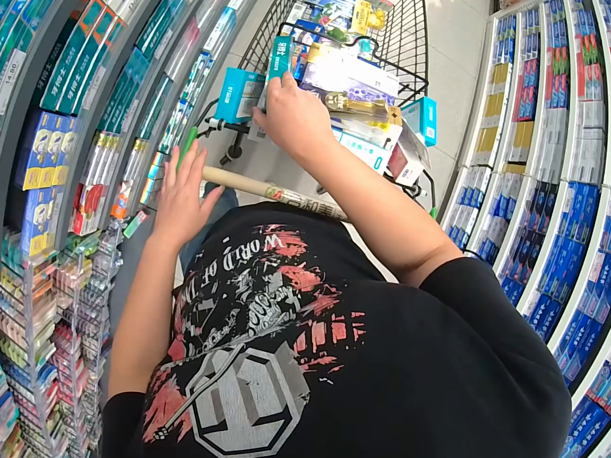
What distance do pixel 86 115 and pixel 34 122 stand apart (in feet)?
0.52

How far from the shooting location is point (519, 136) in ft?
3.83

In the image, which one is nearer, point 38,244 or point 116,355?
point 116,355

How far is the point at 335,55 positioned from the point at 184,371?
59.3 centimetres

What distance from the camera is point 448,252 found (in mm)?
349

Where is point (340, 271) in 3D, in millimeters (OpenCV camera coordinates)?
(41, 49, 335)

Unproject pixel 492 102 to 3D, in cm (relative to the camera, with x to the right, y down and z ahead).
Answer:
(115.1, -74.7, 136.7)

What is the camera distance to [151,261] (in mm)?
384

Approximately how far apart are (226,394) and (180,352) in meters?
0.12

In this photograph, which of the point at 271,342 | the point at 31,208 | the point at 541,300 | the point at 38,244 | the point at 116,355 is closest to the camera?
the point at 271,342

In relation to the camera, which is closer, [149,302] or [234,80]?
[149,302]

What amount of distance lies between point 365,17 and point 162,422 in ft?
3.83

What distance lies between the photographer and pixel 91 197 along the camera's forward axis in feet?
2.14

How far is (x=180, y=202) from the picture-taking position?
0.43 meters

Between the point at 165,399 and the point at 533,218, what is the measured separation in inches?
55.97

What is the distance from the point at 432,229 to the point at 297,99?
0.24m

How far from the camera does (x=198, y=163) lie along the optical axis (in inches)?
18.06

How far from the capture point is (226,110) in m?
0.52

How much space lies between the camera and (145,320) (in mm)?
343

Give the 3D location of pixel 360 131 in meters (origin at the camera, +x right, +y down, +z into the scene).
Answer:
(0.116, -0.200, 0.569)

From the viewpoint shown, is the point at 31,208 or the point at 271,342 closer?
the point at 271,342

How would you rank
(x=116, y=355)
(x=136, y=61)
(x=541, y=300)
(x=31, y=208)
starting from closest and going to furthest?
(x=116, y=355), (x=31, y=208), (x=136, y=61), (x=541, y=300)

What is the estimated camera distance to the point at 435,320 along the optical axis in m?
0.21
